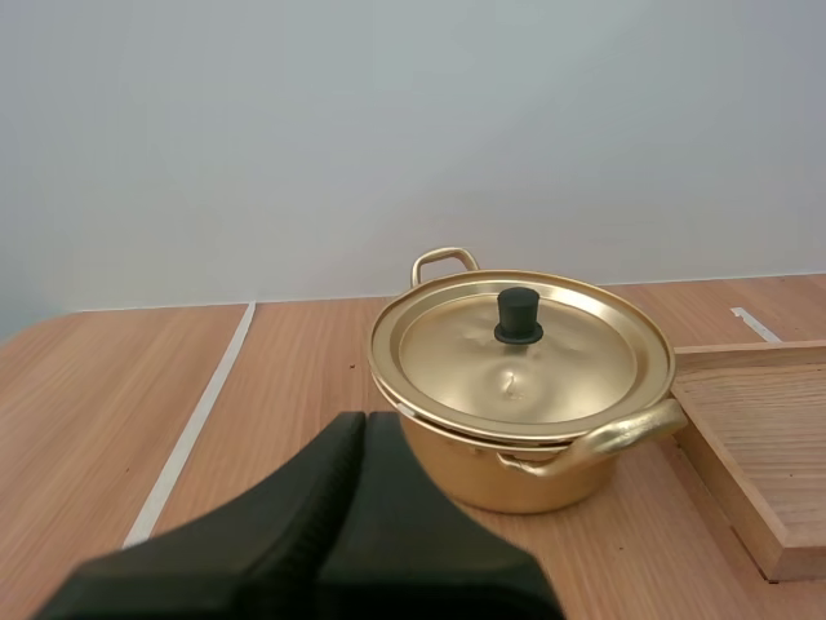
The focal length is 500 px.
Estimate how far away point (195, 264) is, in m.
0.478
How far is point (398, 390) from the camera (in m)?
0.253
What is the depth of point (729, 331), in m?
0.419
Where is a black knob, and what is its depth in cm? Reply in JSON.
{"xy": [516, 315], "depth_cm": 27.3}
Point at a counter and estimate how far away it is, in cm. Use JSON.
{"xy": [116, 402], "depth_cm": 37.1}
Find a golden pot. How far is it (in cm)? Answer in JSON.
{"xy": [522, 470], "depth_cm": 22.9}
